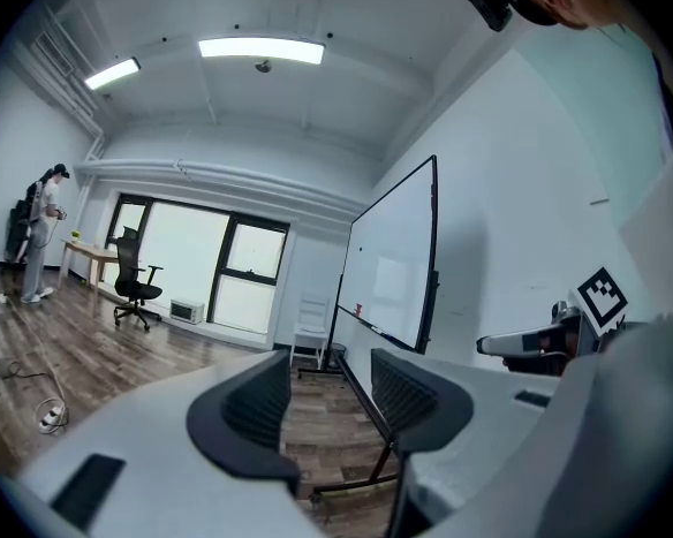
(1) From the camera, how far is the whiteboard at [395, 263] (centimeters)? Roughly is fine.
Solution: 92
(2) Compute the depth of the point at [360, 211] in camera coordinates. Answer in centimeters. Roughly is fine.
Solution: 221
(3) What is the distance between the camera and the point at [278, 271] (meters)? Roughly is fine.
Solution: 2.46
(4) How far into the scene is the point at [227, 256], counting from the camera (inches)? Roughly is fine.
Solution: 93
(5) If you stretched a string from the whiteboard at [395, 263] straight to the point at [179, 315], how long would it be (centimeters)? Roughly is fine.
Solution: 273
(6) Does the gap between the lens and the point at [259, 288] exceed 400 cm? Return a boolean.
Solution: false
